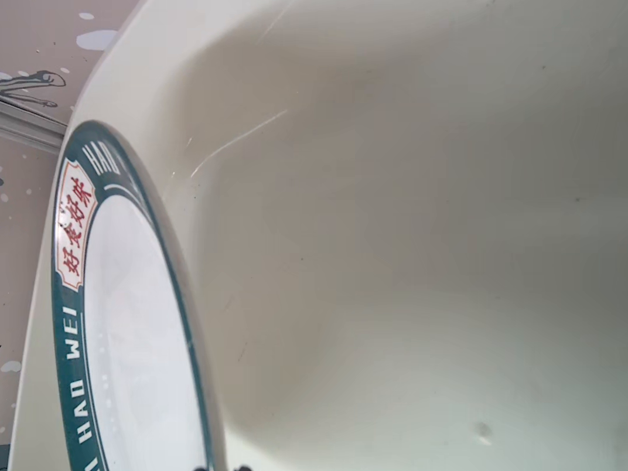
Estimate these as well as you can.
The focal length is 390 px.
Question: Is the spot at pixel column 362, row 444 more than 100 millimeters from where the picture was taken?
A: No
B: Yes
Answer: B: Yes

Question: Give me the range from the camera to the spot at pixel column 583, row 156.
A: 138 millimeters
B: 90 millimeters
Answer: A: 138 millimeters

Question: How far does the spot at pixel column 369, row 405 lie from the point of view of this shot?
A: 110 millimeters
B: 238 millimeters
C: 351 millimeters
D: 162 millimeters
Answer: D: 162 millimeters

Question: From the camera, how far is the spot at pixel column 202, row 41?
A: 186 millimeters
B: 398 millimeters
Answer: A: 186 millimeters

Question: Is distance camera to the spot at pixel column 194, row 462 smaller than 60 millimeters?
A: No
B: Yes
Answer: A: No

